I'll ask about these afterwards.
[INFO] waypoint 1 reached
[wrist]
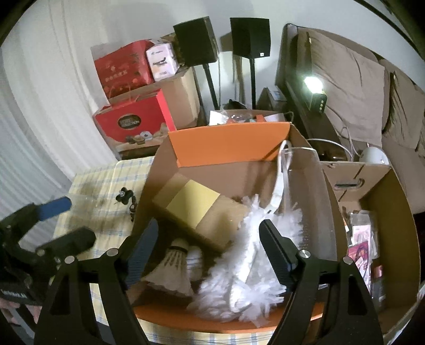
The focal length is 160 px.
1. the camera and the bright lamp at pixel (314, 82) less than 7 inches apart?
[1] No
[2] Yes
[1] No
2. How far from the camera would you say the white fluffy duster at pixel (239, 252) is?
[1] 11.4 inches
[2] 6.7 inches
[2] 6.7 inches
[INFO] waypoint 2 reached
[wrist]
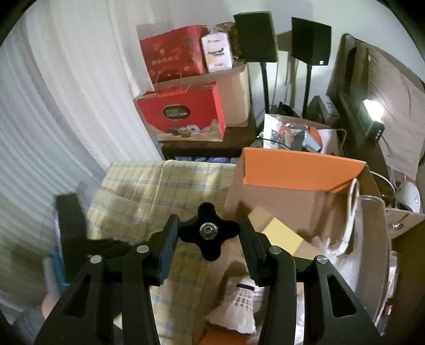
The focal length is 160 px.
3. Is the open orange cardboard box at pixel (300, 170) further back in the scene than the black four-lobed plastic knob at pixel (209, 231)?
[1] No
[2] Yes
[2] Yes
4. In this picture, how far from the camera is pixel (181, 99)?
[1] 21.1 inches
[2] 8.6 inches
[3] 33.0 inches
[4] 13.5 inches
[1] 21.1 inches
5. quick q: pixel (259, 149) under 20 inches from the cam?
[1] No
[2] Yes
[2] Yes
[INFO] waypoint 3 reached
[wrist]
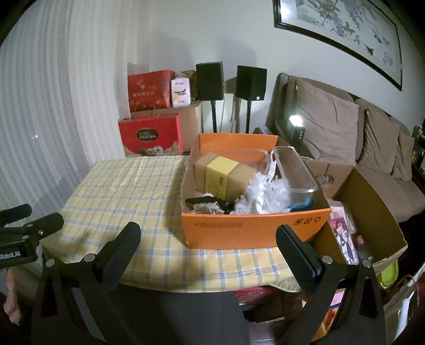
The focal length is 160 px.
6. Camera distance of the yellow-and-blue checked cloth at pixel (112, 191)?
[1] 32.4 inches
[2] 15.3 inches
[2] 15.3 inches
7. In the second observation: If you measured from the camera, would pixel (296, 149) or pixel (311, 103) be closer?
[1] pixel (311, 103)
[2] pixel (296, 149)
[2] pixel (296, 149)
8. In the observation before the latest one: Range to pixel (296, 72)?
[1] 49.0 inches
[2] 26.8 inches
[2] 26.8 inches
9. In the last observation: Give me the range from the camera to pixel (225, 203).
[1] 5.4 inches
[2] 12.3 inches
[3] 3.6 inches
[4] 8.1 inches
[2] 12.3 inches
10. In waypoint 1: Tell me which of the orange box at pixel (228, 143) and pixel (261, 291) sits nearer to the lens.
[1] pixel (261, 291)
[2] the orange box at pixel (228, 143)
[1] pixel (261, 291)
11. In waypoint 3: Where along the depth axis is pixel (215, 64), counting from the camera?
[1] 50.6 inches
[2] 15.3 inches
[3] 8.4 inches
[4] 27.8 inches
[4] 27.8 inches
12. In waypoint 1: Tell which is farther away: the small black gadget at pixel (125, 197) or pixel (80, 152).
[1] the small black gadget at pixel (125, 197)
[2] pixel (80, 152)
[2] pixel (80, 152)
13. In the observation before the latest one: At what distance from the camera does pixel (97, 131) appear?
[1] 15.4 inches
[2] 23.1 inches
[1] 15.4 inches
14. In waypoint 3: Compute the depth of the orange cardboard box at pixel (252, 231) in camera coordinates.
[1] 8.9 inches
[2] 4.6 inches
[1] 8.9 inches
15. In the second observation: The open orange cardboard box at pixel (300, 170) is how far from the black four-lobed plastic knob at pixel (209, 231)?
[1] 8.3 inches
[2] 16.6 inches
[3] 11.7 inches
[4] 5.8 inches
[1] 8.3 inches
